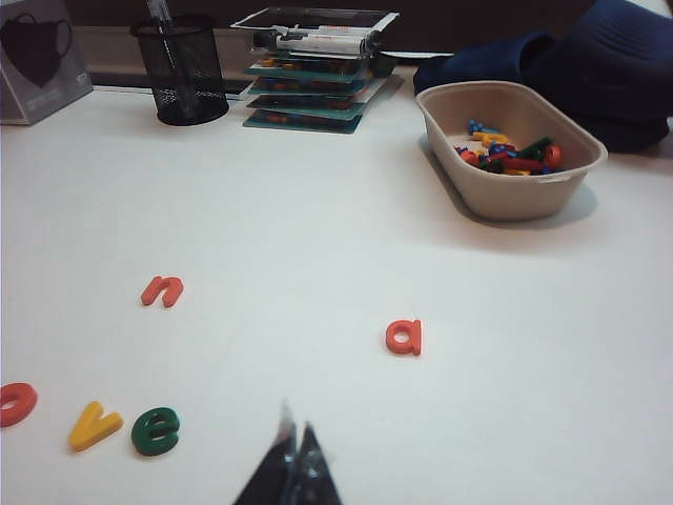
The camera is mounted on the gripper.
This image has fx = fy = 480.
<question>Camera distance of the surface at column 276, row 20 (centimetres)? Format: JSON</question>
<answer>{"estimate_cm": 60.0}</answer>
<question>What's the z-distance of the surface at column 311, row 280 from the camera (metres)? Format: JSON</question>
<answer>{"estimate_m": 0.333}</answer>
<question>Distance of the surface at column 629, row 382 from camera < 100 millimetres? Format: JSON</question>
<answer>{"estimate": false}</answer>
